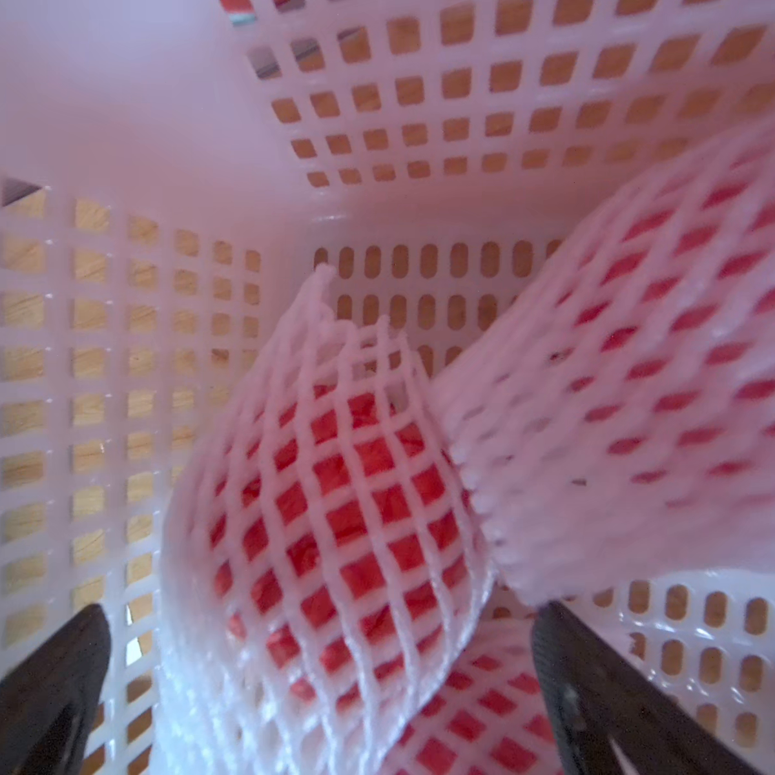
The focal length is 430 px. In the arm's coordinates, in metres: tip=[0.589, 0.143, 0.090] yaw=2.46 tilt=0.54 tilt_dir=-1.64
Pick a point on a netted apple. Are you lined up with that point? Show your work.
Netted apple: at (341, 537)
Where the gripper would land: (326, 625)
Gap right in the picture ~ 0.007 m
Gap up in the picture ~ 0.022 m
Picture right, in the arm's axes = (cos(yaw), sin(yaw)) = (cos(2.46), sin(2.46)) = (-0.777, 0.630)
Picture up, in the arm's axes = (-sin(yaw), cos(yaw)) = (-0.630, -0.777)
Move = gap right * picture right + gap up * picture up = 0.007 * (-0.777, 0.630) + 0.022 * (-0.630, -0.777) = (-0.019, -0.013) m
Target = tip + move = (0.589, 0.143) + (-0.019, -0.013) = (0.570, 0.130) m
Distance to move = sqrt((-0.019)**2 + (-0.013)**2) = 0.023 m
Lined up (within 0.02 m)? 0.023 >= 0.02, so no
